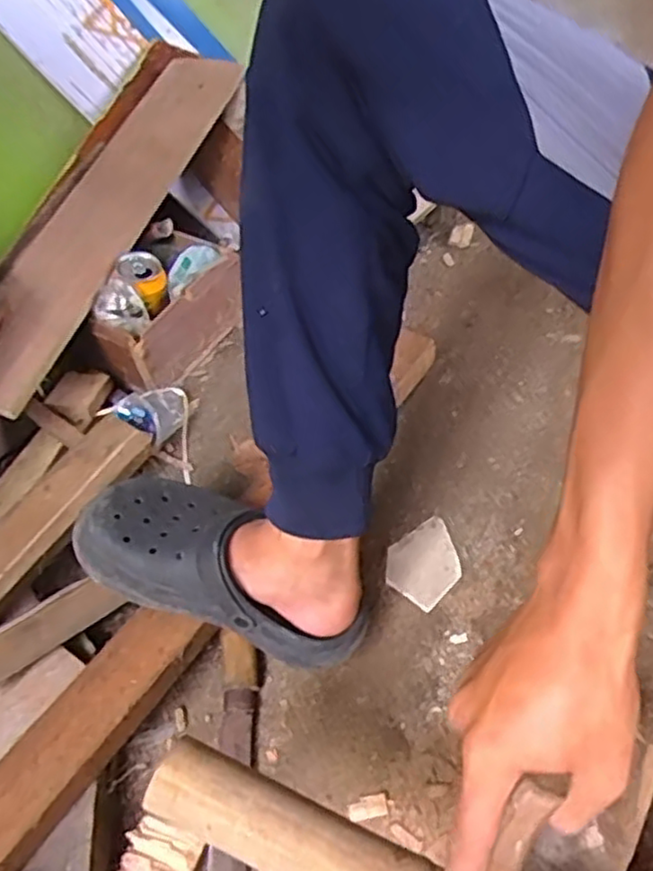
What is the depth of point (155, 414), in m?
0.82
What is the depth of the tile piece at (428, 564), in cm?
73.2
